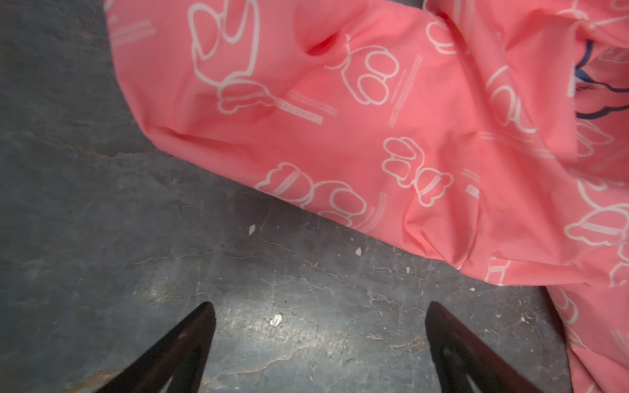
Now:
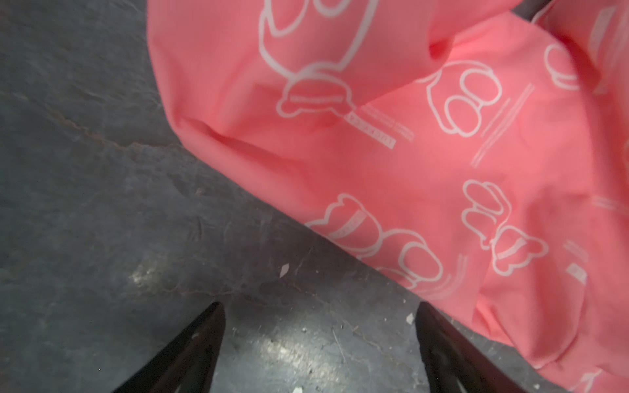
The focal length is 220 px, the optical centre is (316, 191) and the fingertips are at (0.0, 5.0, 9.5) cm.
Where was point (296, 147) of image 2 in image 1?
[242, 134]
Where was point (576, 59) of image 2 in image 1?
[451, 30]
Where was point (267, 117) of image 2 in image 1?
[214, 116]
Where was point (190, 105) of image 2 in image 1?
[155, 117]
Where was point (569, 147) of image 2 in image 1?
[457, 98]
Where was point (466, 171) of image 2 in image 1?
[385, 131]
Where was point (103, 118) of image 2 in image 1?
[92, 138]
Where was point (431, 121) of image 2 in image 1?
[349, 97]
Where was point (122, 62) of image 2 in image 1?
[98, 94]
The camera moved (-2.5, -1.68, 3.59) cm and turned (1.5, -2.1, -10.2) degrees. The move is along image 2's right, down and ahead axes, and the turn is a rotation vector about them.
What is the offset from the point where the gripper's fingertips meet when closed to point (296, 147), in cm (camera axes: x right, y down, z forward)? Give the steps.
Same point in image 1: (242, 134)
Lens distortion: small
Corrected for the turn = (242, 134) rotated by (-1.5, 2.1, 10.2) degrees = (262, 129)
Shift in x = 262 − 296 = -34 px
Pixels from centre = 262 − 316 = -54 px
Depth = (focal length × move right − pixels from centre × move ahead) ÷ shift = (220 × (-2.5) − (-54) × 3.59) ÷ (-34) = (-550 − (-193.86)) ÷ (-34) = -356.14 ÷ (-34) = 10.5 cm
Right of the camera = (x − centre x) × depth ÷ focal length = (296 − 316) × 10.5 ÷ 220 = -1.0 cm
Down from the camera = (y − centre y) × depth ÷ focal length = (147 − 191) × 10.5 ÷ 220 = -2.1 cm
Offset = (right, down, depth) − fingertips = (-1.0, -2.1, 10.5) − (0.0, 5.0, 9.5) = (-1.0, -7.1, 1.0) cm
Is that point where the fingertips would close? no
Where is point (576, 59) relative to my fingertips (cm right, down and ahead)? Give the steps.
Same point in image 1: (451, 30)
Lens distortion: small
Corrected for the turn = (451, 30) rotated by (-1.5, 2.1, 10.2) degrees = (486, 62)
Shift in x = 486 − 576 = -90 px
Pixels from centre = 486 − 316 = 170 px
Depth = (focal length × move right − pixels from centre × move ahead) ÷ shift = (220 × (-2.5) − 170 × 3.59) ÷ (-90) = (-550 − 610.3) ÷ (-90) = -1160.3 ÷ (-90) = 12.9 cm
Right of the camera ≈ 15.3 cm
Down from the camera ≈ -7.3 cm
Offset = (right, down, depth) − fingertips = (15.3, -7.3, 12.9) − (0.0, 5.0, 9.5) = (15.3, -12.3, 3.4) cm
Is that point where the fingertips would close? no
